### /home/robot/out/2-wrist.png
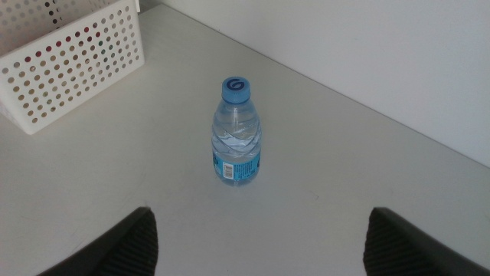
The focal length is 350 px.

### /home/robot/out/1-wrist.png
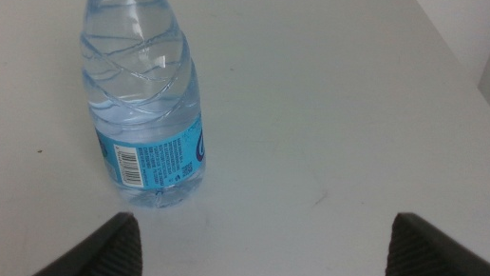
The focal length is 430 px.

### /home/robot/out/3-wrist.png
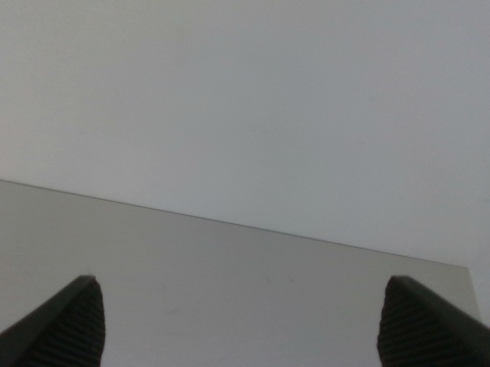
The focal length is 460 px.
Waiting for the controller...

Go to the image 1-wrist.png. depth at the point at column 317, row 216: 28.1 cm
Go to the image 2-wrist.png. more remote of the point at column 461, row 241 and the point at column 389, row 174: the point at column 389, row 174
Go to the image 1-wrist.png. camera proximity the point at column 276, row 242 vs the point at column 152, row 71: the point at column 152, row 71
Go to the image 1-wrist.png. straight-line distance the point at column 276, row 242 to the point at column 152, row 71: 12.7 cm
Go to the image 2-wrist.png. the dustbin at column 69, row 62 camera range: 50.9 cm
